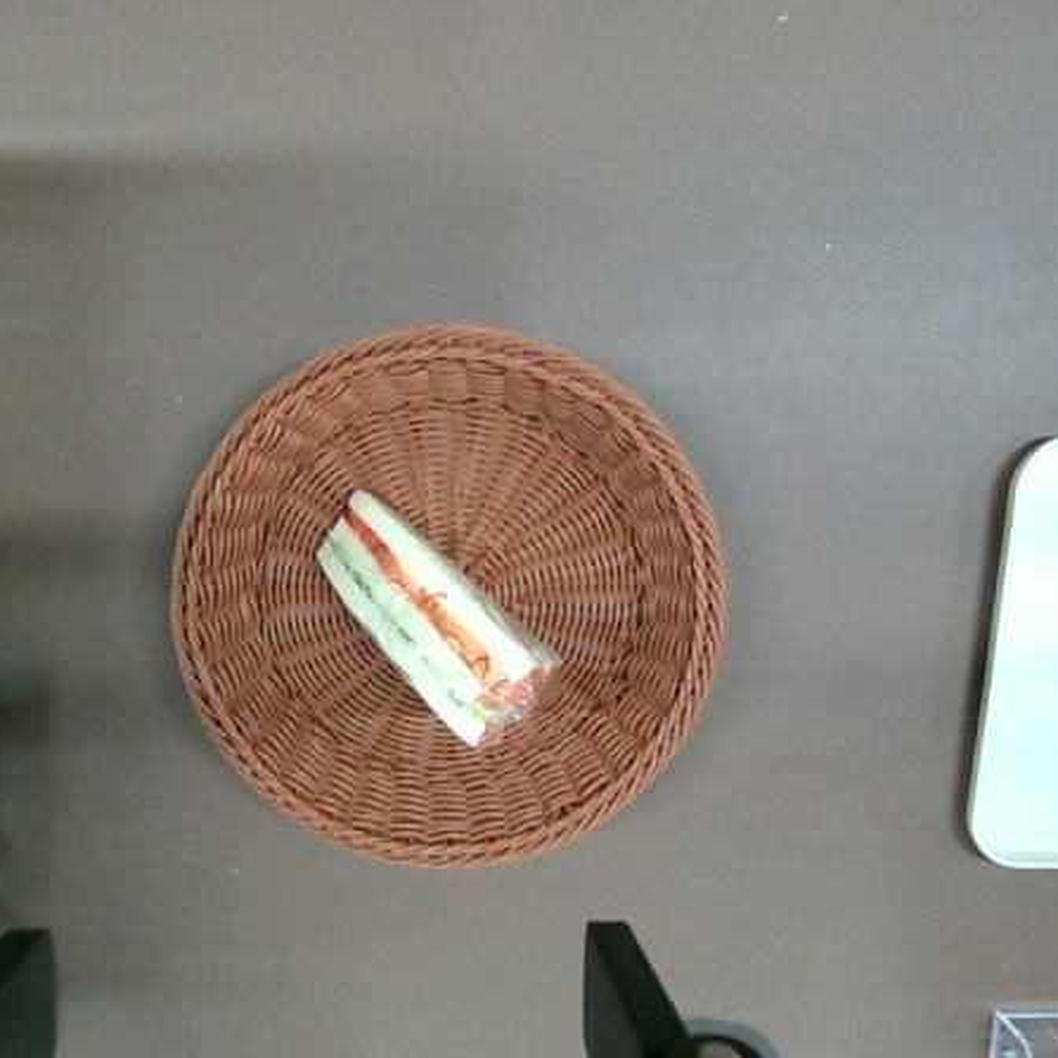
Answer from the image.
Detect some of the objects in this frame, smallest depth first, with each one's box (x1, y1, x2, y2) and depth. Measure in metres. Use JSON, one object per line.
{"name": "wrapped sandwich", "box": [317, 492, 559, 746], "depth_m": 0.432}
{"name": "brown wicker basket", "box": [170, 327, 724, 866], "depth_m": 0.513}

